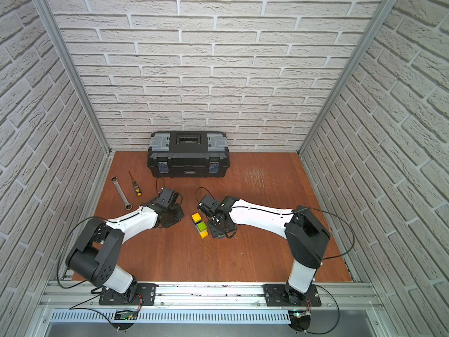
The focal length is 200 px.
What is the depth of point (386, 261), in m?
0.714
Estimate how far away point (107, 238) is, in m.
0.455
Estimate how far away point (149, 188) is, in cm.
106.1
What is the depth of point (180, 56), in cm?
85.7
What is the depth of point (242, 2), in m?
0.711
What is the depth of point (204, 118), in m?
1.103
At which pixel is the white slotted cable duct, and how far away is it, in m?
(90, 316), 0.714 m
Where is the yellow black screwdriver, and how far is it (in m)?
(139, 192), 1.020 m
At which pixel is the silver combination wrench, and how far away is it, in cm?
(114, 180), 108.2 cm
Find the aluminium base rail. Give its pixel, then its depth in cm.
(169, 296), 77.1 cm
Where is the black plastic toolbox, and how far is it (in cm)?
(171, 154), 97.0 cm
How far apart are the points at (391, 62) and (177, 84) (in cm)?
80.1
